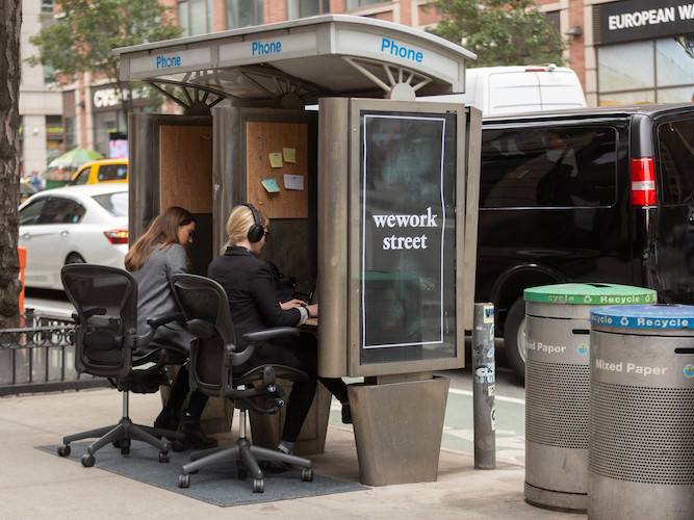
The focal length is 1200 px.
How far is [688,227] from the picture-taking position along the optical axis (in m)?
9.69

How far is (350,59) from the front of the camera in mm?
6836

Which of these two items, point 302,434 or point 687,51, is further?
point 687,51

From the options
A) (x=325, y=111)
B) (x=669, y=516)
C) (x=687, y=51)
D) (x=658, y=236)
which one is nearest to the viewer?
(x=669, y=516)

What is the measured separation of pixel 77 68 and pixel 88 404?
29368mm

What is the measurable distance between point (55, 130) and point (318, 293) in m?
64.6

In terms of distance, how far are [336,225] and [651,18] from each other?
1982cm

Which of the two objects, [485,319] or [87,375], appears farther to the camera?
[87,375]

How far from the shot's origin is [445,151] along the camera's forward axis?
7.09 meters

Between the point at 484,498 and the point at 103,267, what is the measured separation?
2.60 m

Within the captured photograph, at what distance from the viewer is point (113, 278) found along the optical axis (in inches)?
285

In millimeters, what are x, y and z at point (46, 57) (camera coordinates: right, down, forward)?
(-9518, -6406, 37916)

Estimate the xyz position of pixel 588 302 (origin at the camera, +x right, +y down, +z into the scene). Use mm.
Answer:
(1218, 213, 6058)

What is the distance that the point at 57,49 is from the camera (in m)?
37.8

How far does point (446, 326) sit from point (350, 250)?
0.86 m

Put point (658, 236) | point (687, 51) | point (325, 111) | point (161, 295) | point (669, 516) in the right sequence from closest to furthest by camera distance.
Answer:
1. point (669, 516)
2. point (325, 111)
3. point (161, 295)
4. point (658, 236)
5. point (687, 51)

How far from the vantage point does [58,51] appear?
124 feet

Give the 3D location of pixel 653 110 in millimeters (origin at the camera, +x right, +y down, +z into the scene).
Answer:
(2477, -1205, 9694)

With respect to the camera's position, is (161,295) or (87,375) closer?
(161,295)

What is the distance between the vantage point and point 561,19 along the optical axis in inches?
1061

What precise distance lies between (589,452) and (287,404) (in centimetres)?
217

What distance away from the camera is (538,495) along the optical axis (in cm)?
625

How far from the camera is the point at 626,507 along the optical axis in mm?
5413
